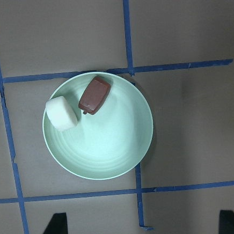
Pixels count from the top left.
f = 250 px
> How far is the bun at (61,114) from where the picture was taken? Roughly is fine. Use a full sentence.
The camera sees the bun at (61,114) at a depth of 42 centimeters.
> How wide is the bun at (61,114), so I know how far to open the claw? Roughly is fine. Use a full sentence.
Side to side, the width of the bun at (61,114) is about 4 centimeters.
